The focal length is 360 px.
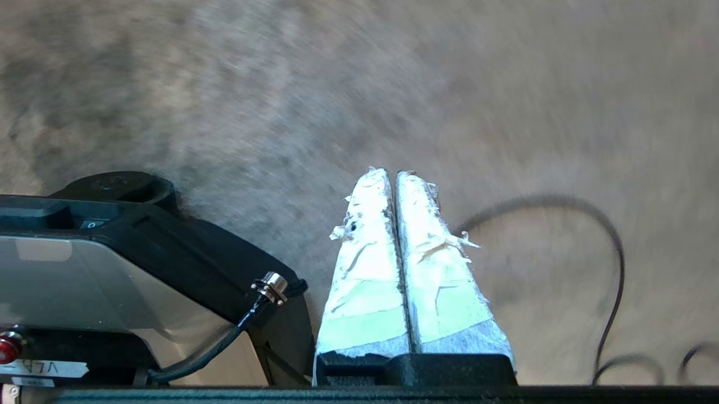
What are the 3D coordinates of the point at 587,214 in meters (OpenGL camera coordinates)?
(0.329, -0.014, -0.519)

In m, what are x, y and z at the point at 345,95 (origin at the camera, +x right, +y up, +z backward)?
(-0.020, 0.140, -0.462)

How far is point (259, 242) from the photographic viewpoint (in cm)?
55.1

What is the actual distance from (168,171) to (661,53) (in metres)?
0.653

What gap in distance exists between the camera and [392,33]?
43.2cm

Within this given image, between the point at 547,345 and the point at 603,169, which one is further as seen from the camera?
the point at 547,345

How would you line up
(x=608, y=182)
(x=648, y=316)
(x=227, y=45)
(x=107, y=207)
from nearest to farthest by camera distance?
(x=107, y=207) < (x=227, y=45) < (x=608, y=182) < (x=648, y=316)

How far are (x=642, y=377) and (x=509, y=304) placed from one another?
317 mm

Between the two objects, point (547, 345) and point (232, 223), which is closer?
point (232, 223)

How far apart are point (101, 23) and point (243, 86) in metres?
0.183

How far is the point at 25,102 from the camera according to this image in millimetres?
480

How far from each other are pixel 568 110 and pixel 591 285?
28.9 cm

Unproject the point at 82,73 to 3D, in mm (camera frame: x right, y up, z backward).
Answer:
(-359, 170, -462)

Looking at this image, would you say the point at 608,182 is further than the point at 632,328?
No

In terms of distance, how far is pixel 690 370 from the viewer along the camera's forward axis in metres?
0.640

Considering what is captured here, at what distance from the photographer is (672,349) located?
61.9 cm

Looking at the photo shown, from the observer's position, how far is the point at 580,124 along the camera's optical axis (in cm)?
46.7

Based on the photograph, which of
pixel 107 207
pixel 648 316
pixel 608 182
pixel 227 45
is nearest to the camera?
pixel 107 207

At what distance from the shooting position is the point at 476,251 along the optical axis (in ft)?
1.803

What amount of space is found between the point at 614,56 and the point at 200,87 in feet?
1.689

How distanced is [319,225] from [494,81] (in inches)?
12.04

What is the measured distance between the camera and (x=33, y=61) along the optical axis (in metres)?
0.459

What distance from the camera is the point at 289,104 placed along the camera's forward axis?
470 mm
